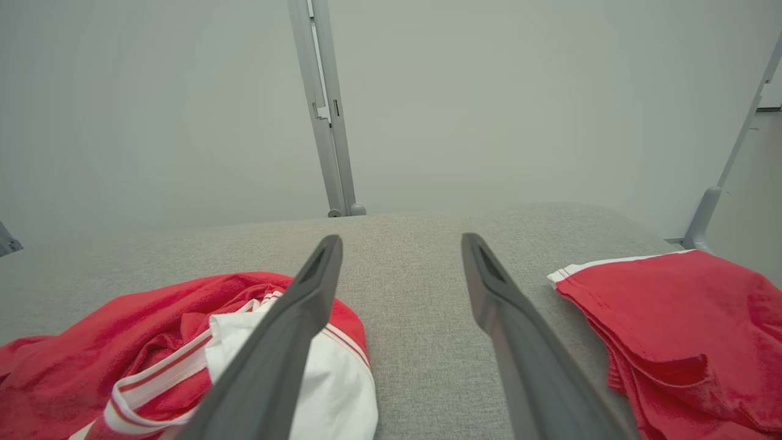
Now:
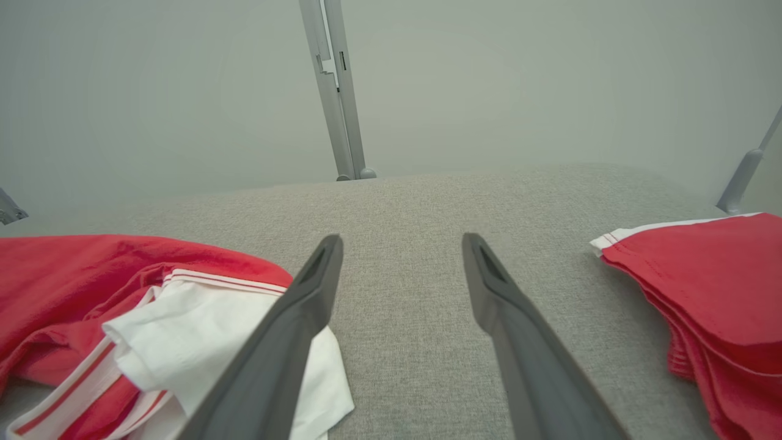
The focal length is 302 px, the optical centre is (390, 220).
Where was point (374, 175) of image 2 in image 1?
[363, 210]
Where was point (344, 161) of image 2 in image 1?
[335, 196]
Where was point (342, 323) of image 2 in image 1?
hidden
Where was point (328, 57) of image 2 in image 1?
[323, 105]
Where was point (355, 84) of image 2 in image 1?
[347, 128]
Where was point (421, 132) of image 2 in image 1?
[407, 171]
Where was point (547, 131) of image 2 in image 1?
[523, 171]
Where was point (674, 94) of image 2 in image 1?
[635, 139]
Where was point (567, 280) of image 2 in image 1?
hidden
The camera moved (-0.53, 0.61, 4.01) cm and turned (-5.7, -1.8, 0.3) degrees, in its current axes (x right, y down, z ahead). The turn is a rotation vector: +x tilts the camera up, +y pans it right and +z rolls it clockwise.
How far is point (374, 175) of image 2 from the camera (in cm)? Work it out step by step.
In image 1: (363, 210)
Lens distortion: small
With the camera's turn undone = (363, 210) rotated by (5.7, 1.8, -0.3) degrees = (372, 180)
Shift in y = 180 - 175 = 5 px, too small to triangulate
Depth by eye ≈ 75.2 cm
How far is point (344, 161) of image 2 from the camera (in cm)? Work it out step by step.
In image 1: (335, 196)
Lens distortion: small
With the camera's turn undone = (335, 196) rotated by (5.7, 1.8, -0.3) degrees = (344, 166)
Shift in y = 166 - 161 = 5 px, too small to triangulate
Depth by eye ≈ 72.2 cm
